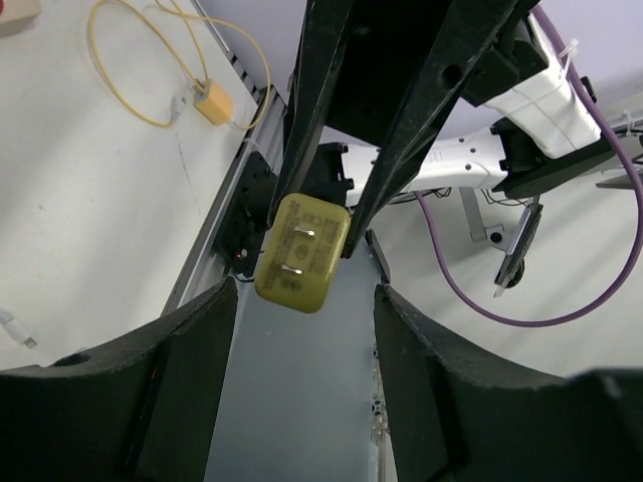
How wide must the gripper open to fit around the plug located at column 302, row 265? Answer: 0.026 metres
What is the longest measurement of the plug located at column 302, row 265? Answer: 0.040 metres
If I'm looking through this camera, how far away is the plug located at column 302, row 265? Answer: 0.139 metres
